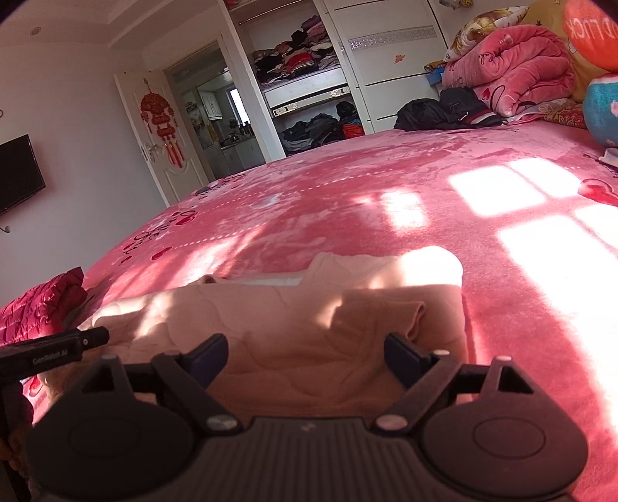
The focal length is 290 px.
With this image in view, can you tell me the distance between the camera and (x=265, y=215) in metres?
0.515

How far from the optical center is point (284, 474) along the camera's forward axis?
1.62 inches

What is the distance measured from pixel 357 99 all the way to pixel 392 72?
368 millimetres

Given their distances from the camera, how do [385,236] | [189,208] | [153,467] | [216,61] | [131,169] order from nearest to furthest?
[153,467]
[385,236]
[189,208]
[131,169]
[216,61]

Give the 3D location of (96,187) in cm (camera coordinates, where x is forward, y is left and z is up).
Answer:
(169.6, 161.6, 62.5)

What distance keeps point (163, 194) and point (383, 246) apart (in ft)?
8.365

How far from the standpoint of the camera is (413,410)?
6.0cm

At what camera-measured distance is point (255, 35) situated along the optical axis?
2011 mm

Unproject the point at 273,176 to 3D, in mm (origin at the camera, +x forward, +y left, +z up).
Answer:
(942, 121, 316)

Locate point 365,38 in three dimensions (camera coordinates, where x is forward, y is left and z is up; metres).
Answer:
(1.673, -0.445, 1.804)

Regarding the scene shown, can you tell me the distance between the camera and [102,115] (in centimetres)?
169.7

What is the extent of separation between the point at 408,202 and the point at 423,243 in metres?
0.106

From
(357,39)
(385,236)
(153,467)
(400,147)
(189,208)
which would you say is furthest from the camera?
(357,39)

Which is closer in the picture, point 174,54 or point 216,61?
point 174,54

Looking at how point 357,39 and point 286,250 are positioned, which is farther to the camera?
point 357,39

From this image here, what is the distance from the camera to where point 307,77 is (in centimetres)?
197.5

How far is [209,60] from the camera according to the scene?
101.58 inches

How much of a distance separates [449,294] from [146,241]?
82.0 cm

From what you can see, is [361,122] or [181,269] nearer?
[181,269]

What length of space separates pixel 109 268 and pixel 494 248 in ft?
2.775

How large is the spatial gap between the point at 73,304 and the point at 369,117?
2.269 metres

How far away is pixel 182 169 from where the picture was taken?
8.459 feet

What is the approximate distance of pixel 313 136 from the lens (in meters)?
2.303
